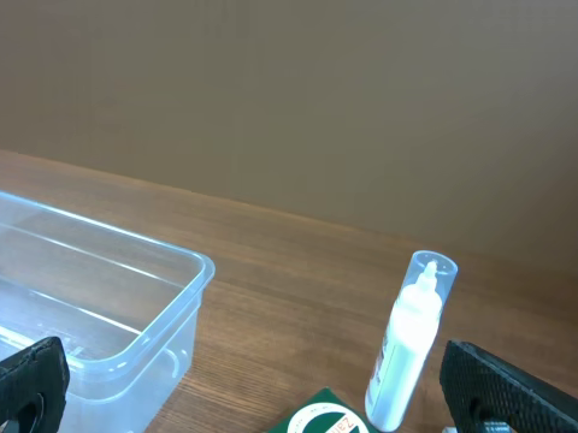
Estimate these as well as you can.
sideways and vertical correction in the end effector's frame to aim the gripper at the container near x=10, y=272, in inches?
left by 10.4in, down by 5.8in
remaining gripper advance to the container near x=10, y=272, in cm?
26.3cm
